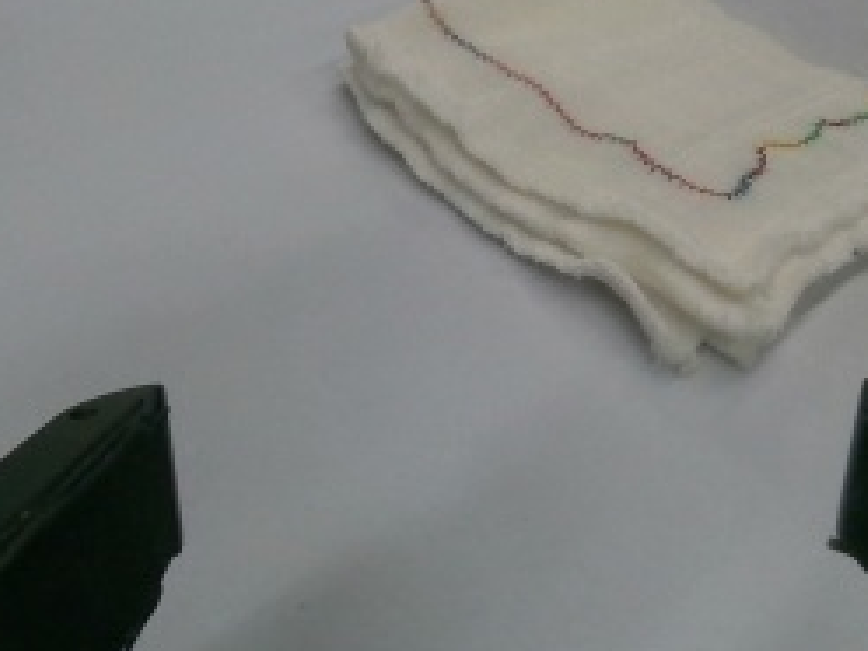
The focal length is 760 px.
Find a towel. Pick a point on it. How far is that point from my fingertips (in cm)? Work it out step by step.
Where the fingertips would meet: pixel (496, 421), depth ≈ 11.4 cm
Towel: pixel (691, 169), depth ≈ 20.6 cm
Ahead = object depth − fingertip depth = 20.6 − 11.4 = 9.2 cm
Right of the fingertips ≈ 6.1 cm
Down from the fingertips ≈ -6.2 cm
Total distance = √(ahead² + right² + down²) = √(9.2² + 6.1² + (-6.2)²) = 12.7 cm
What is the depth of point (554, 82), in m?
0.220
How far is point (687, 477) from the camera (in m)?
0.166
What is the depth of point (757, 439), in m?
0.175
